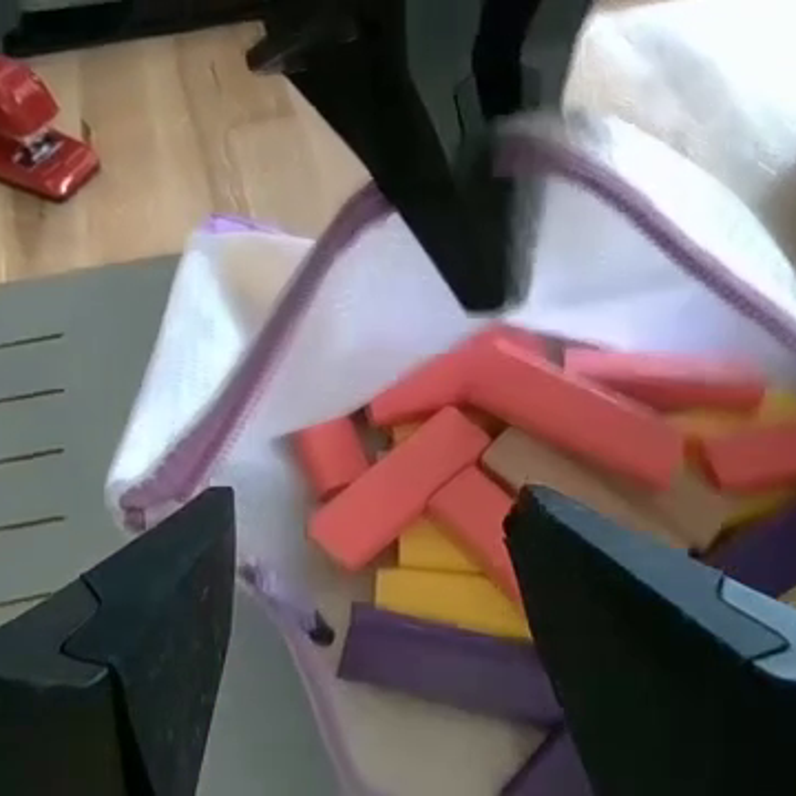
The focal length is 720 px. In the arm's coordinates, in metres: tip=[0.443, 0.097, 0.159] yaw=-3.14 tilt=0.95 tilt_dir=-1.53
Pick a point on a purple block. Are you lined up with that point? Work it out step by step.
Purple block: pixel (456, 666)
Where the gripper would land if it went straight down: (374, 721)
Error right in the picture ≈ 0.028 m
Error up in the picture ≈ 0.015 m
Picture right, in the arm's axes = (cos(yaw), sin(yaw)) = (cos(-3.14), sin(-3.14)) = (-1.000, -0.002)
Picture up, in the arm's axes = (-sin(yaw), cos(yaw)) = (0.002, -1.000)
Move = error right * picture right + error up * picture up = 0.028 * (-1.000, -0.002) + 0.015 * (0.002, -1.000) = (-0.028, -0.015) m
New position = tip + move = (0.443, 0.097) + (-0.028, -0.015) = (0.415, 0.082) m
Distance to move = sqrt((-0.028)^2 + (-0.015)^2) = 0.032 m
Lined up (within 0.02 m)? 0.032 >= 0.02, so no
